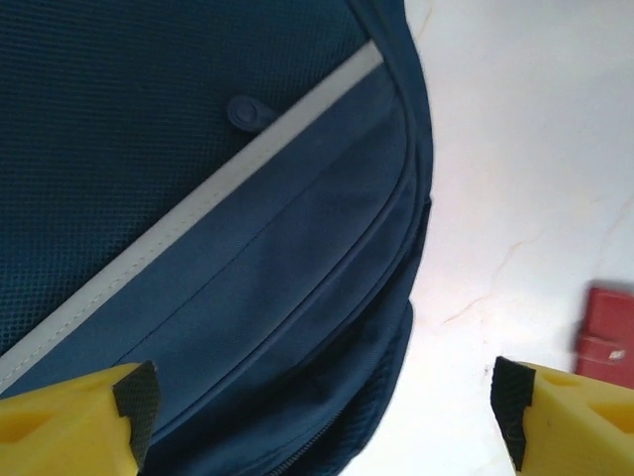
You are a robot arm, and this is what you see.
1. How far must the end effector travel sideways and vertically to aim directly at the student bag at <198, 198> (inches)?
left by 2, then up by 1
2. Is the target, the red wallet at <606, 327>, left or right of where the fingers are?
right
3. how far ahead of the gripper tips is the red wallet at <606, 327> along its axis
(in inches)
8
